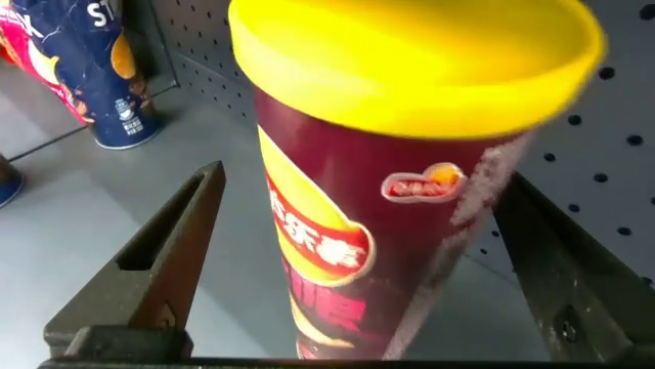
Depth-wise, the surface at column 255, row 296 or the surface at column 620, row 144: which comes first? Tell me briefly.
The surface at column 620, row 144 is closest.
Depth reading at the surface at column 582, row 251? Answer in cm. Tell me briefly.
The depth is 8.1 cm.
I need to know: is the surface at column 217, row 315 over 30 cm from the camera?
no
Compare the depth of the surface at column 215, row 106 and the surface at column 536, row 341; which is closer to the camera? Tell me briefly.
Pretty sure it's the surface at column 536, row 341.
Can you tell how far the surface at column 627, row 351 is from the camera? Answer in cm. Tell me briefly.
6.4 cm.
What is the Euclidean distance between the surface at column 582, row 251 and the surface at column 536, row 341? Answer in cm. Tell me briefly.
Around 19.0 cm, point to point.
